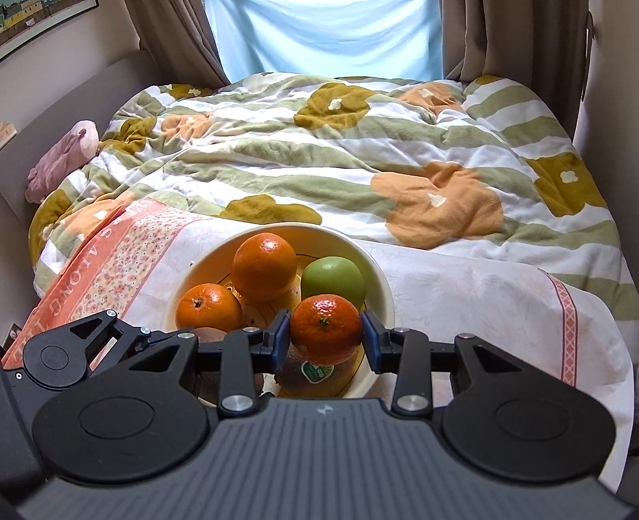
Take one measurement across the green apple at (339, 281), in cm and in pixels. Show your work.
Actual size ≈ 4.9 cm
Endpoints: (302, 274), (365, 286)
Size in the image = √((365 − 302)² + (286 − 274)²) = 64 px
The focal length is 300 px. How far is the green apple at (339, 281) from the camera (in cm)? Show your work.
Depth = focal length × actual size ÷ size in the image = 300 × 4.9 ÷ 64 = 23.0 cm
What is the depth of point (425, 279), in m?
0.264
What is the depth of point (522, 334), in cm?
20.7
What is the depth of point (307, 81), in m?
0.959
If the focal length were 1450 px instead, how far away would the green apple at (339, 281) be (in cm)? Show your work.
Depth = focal length × actual size ÷ size in the image = 1450 × 4.9 ÷ 64 = 111.0 cm
